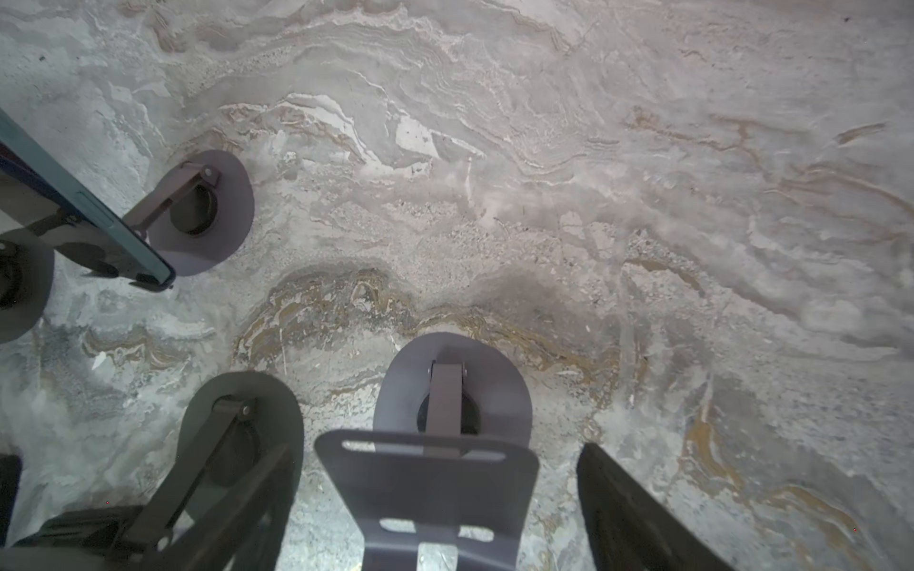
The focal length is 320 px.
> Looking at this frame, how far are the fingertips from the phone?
7.7 in
